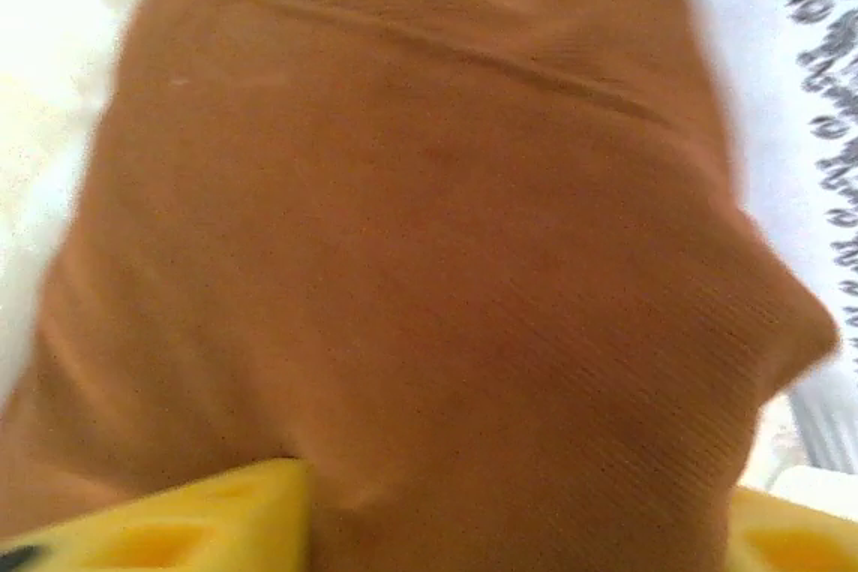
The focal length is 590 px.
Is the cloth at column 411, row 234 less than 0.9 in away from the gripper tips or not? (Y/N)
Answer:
N
